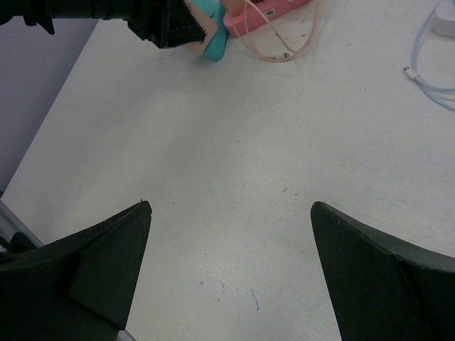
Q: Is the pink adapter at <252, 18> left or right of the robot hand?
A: Right.
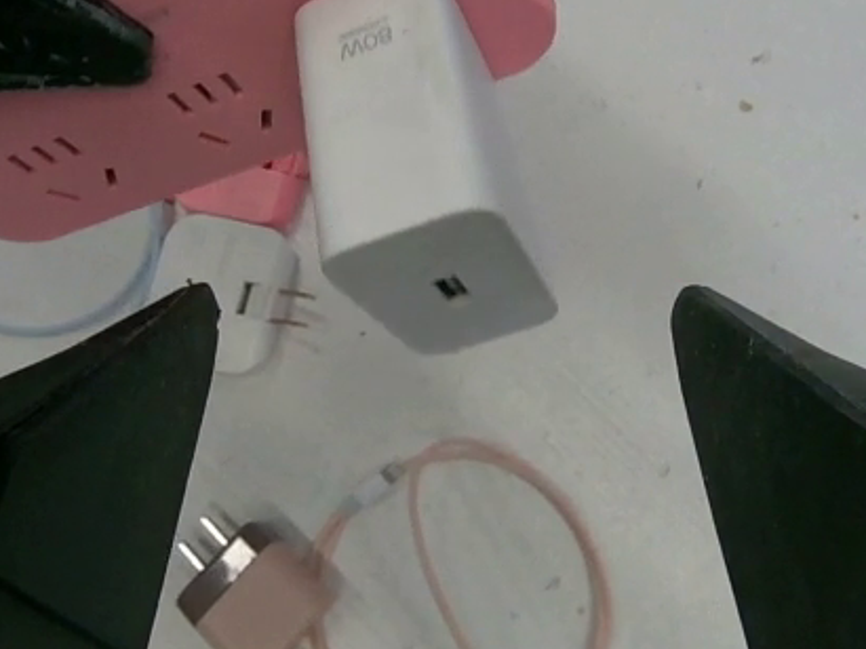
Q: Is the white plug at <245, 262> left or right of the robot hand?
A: Left.
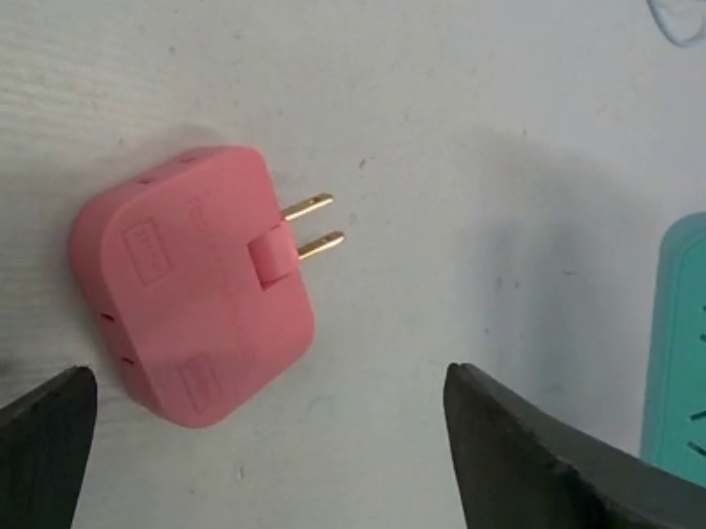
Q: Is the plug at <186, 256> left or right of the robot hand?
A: Left.
